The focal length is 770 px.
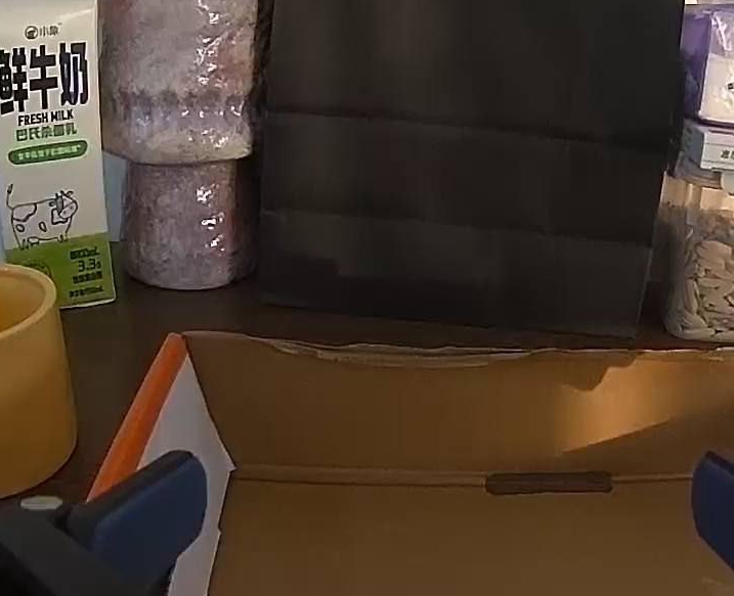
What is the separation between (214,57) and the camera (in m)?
0.460

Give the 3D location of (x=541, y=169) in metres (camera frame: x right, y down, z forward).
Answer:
(0.107, -0.080, 0.461)

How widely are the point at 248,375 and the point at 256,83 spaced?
24.5cm

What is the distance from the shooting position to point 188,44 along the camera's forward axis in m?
0.453

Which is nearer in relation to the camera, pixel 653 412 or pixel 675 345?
pixel 653 412

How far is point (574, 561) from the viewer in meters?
0.287

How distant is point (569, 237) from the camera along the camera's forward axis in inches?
18.59

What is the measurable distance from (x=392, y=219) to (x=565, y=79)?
0.463 ft

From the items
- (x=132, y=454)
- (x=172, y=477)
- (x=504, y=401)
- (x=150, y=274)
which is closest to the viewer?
(x=172, y=477)

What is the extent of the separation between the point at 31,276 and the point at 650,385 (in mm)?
289

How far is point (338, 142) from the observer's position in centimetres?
47.7

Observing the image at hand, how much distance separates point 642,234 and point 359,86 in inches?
7.95

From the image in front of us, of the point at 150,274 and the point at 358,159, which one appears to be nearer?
the point at 358,159

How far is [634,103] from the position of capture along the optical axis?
43.2 cm

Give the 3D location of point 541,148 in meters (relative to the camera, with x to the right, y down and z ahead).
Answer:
(0.107, -0.092, 0.457)

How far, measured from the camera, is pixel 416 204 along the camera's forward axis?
48.3 centimetres

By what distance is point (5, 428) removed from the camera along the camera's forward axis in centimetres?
29.7

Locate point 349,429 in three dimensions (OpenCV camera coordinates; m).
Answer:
(-0.008, 0.056, 0.321)

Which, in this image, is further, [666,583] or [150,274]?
[150,274]

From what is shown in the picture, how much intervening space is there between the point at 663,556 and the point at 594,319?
0.735 feet

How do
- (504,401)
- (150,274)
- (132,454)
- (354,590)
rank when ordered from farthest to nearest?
1. (150,274)
2. (504,401)
3. (354,590)
4. (132,454)

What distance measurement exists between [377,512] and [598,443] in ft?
0.339

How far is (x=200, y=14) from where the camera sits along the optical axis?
446mm
